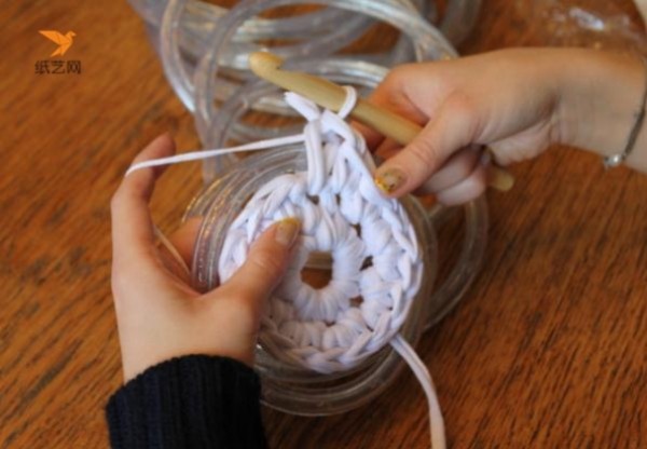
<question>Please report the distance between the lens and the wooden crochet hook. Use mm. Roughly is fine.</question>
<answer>690 mm</answer>
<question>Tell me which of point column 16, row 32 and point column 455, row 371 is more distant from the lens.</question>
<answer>Point column 16, row 32</answer>
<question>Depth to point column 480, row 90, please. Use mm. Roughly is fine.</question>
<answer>741 mm</answer>
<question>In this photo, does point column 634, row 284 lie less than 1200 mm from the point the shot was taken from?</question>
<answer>Yes</answer>
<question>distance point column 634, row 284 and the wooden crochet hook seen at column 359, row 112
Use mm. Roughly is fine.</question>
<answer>224 mm</answer>
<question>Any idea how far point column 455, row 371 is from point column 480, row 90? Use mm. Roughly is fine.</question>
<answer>171 mm</answer>
